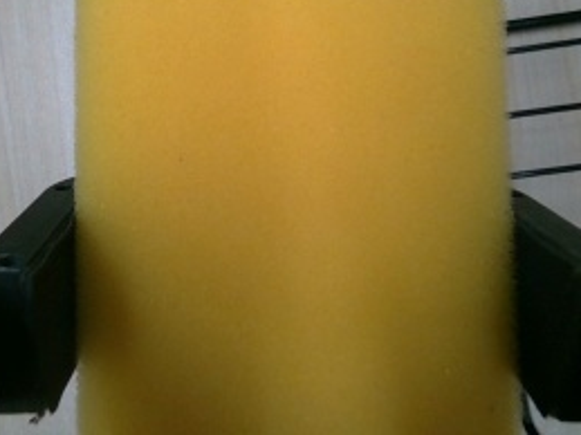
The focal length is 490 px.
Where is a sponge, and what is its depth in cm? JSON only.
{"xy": [290, 176], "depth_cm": 6.6}
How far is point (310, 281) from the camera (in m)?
0.066
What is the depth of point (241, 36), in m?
0.066
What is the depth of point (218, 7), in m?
0.067
